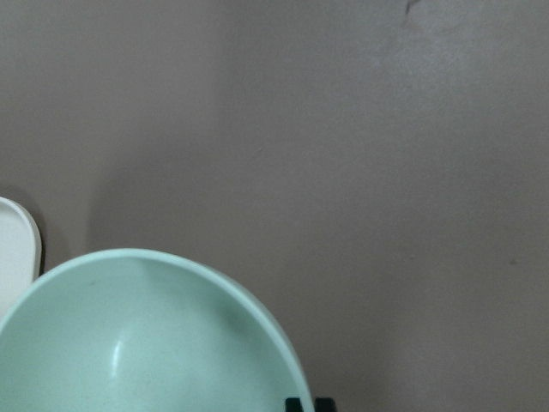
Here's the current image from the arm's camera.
Give me the depth of the spot at column 401, row 314. Report lengths in inches. Format: JSON
Answer:
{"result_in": 9.1}
Give me the depth of the spot at column 254, row 281. Report lengths in inches. Format: JSON
Answer:
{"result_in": 9.7}
Give me the depth of the spot at column 227, row 111. Report lengths in inches. Format: JSON
Answer:
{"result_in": 9.9}
Give me the depth of the spot at column 351, row 116. Report lengths in inches. Format: JSON
Answer:
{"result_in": 9.4}
Give me the depth of the spot at column 412, row 105. Report lengths in inches. Format: JSON
Answer:
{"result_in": 9.2}
Give me the depth of the spot at column 370, row 144. Report lengths in inches. Format: JSON
Answer:
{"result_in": 9.3}
What distance is there between the spot at column 351, row 116 and the spot at column 412, row 105? Report lengths in inches. Format: JSON
Answer:
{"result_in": 1.4}
